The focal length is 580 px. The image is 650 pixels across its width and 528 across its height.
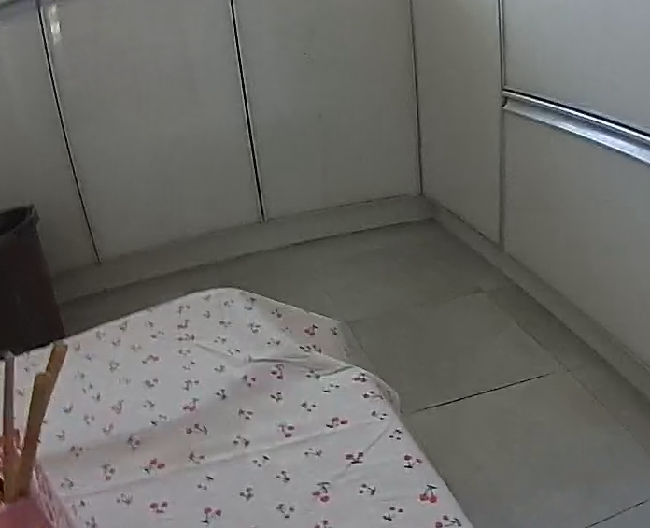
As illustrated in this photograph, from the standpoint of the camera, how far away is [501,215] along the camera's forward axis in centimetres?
110.7

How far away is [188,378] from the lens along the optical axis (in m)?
0.520

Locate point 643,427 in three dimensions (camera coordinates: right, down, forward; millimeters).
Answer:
(483, 225, 747)

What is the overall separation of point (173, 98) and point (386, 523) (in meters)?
1.081

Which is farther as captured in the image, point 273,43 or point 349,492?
point 273,43

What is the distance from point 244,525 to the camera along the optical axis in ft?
1.190

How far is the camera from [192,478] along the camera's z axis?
1.345 ft

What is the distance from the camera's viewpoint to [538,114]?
35.46 inches

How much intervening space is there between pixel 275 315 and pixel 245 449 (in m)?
0.215

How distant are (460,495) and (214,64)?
998 millimetres

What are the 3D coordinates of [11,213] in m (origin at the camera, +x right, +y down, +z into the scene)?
(-0.687, -0.143, 1.143)

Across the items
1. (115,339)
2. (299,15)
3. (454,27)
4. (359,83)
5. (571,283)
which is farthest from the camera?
(359,83)

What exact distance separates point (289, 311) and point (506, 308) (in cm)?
58.0

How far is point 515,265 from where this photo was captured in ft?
3.737

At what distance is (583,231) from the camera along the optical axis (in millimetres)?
852

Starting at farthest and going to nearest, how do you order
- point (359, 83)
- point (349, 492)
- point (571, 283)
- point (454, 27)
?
point (359, 83), point (454, 27), point (571, 283), point (349, 492)

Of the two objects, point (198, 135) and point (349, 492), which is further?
point (198, 135)

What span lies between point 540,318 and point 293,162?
2.172 ft

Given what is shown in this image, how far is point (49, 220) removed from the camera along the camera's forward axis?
4.032 feet

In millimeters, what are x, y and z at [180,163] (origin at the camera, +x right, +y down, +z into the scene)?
(-324, -238, 1275)

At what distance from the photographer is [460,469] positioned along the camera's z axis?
2.374 ft

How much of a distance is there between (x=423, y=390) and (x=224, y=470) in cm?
53.1

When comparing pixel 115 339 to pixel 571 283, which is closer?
pixel 115 339
